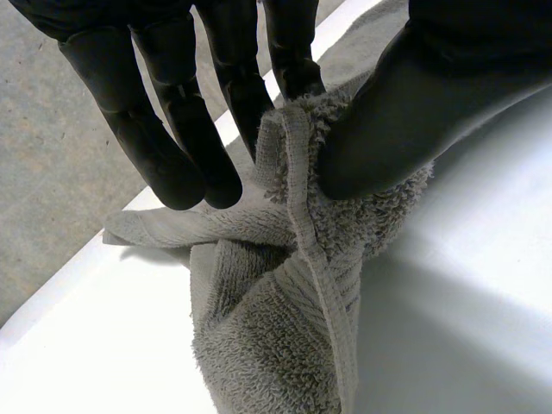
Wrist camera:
depth reading for the spot at pixel <79, 128> (cm): 56
Euclidean distance the spot at pixel <319, 21> to the spot at pixel <119, 266> (cm): 63
viewer distance to the spot at pixel <41, 286> (cm): 58
greater camera distance (the spot at pixel <20, 164>, the spot at pixel <319, 21>): spot at pixel <319, 21>
Distance (the spot at pixel <97, 138>, the spot at pixel <41, 286>) (cm): 27
the spot at pixel <97, 138> minus the spot at pixel <51, 350> depth (cm): 15
the spot at pixel <119, 266> distance to camera (cm): 47
